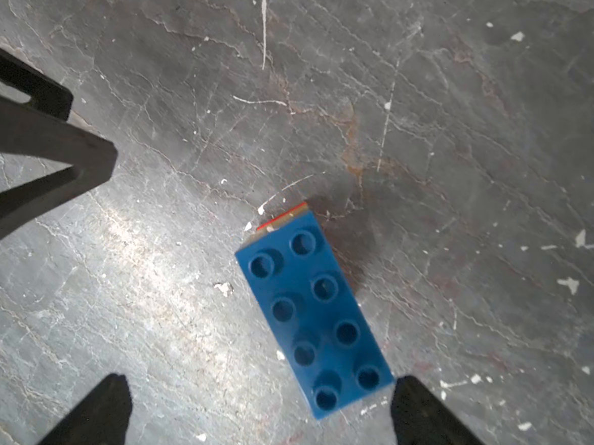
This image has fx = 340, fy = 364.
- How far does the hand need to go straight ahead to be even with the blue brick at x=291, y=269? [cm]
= 3.4
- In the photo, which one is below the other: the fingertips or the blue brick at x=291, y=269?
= the fingertips
